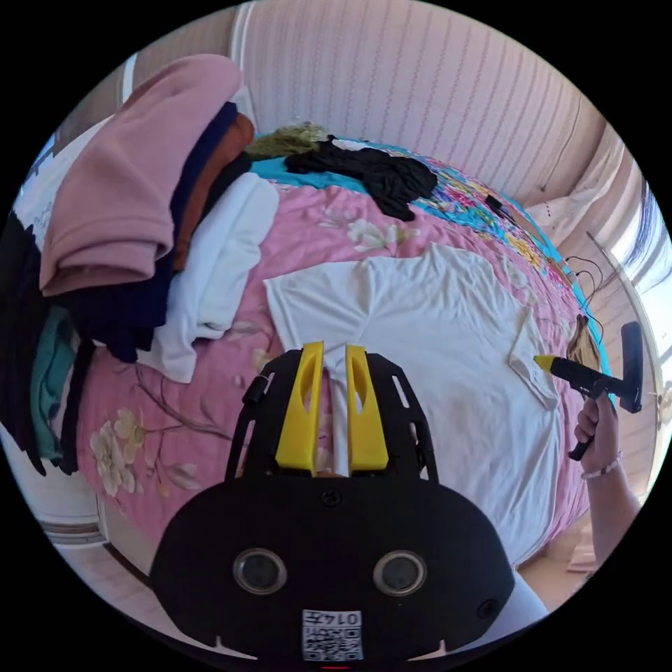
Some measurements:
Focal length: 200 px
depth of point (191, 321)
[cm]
Around 17.2 centimetres.

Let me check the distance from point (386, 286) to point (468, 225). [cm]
Around 48.1 centimetres.

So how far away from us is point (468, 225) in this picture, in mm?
Around 481 millimetres.

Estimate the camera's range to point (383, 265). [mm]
Around 315 millimetres.

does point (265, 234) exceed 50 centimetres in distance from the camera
No.

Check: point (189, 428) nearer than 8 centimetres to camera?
No.

